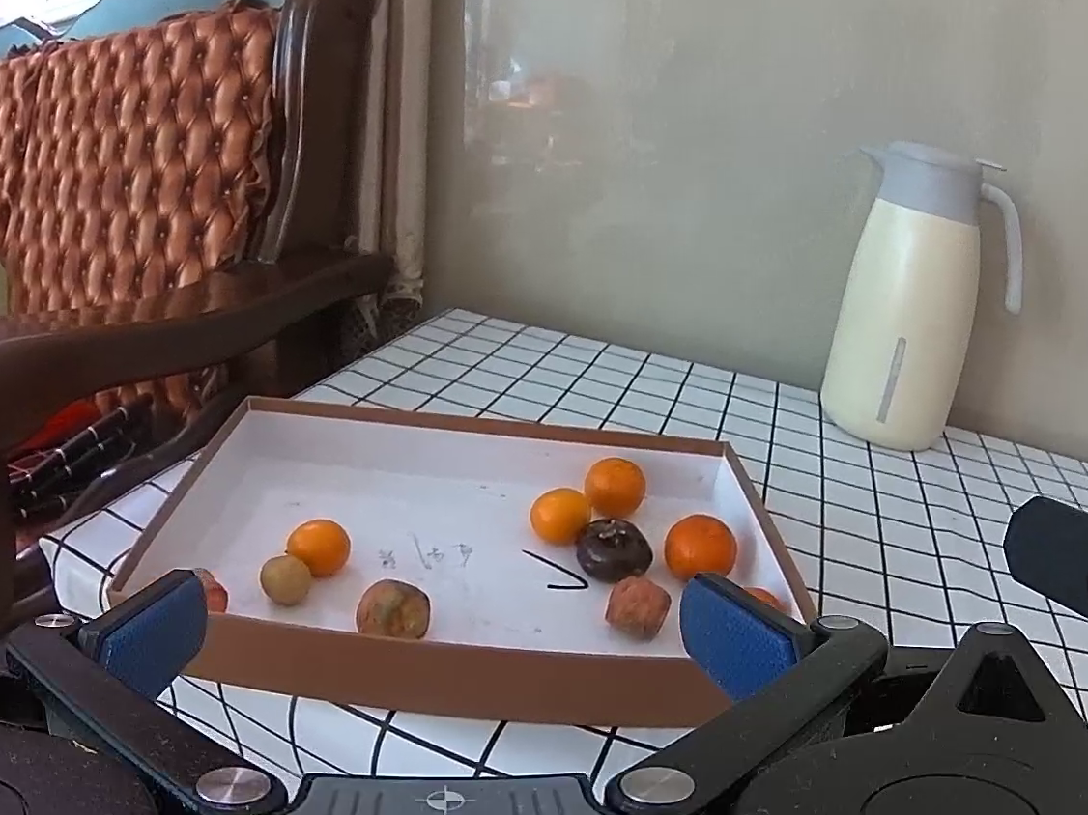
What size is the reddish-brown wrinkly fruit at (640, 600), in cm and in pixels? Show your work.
Real span ≈ 3.0 cm
Endpoints: (624, 634), (651, 580)
Span in the image = √((651 - 624)² + (634 - 580)²) = 60 px
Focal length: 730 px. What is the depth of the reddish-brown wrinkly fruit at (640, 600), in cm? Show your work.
Depth = focal length × real span / span in the image = 730 × 3.0 / 60 = 36.5 cm
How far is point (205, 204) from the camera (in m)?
0.72
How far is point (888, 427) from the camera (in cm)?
55.9
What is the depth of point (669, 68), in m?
0.67
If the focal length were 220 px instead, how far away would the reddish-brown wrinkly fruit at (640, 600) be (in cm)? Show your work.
Depth = focal length × real span / span in the image = 220 × 3.0 / 60 = 11.0 cm
